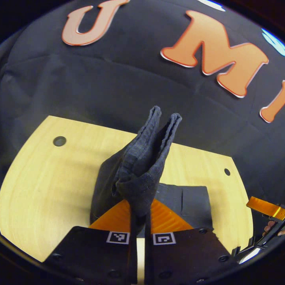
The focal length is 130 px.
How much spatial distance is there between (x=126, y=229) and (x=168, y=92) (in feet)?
1.59

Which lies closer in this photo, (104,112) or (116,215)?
(116,215)

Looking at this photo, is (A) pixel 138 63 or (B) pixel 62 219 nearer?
(B) pixel 62 219

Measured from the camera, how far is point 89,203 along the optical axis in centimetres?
34.5

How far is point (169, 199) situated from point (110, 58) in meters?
0.64

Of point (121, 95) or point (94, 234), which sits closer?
point (94, 234)

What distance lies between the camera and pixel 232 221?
35.0 cm

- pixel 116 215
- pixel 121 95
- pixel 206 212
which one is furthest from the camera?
pixel 121 95

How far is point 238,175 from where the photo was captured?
58.1 cm

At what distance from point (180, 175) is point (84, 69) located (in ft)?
2.16

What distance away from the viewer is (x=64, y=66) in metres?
0.39

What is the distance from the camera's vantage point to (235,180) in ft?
1.78

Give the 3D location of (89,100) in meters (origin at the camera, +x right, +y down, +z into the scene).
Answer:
(-0.248, -0.223, 0.526)

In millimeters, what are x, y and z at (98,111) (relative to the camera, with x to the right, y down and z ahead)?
(-211, -172, 571)

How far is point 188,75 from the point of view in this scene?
37.5 centimetres

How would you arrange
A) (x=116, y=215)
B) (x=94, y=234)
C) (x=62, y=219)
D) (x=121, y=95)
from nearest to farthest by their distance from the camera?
(x=94, y=234), (x=116, y=215), (x=62, y=219), (x=121, y=95)

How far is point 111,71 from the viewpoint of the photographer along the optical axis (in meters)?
0.43

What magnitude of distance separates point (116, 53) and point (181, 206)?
0.69m

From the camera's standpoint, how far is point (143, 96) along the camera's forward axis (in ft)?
1.58

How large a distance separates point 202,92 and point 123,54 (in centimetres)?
34.5

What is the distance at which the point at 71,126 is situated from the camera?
563 millimetres

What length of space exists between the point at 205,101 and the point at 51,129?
725 millimetres

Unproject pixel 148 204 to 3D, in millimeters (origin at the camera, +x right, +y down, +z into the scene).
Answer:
(7, 71, 113)
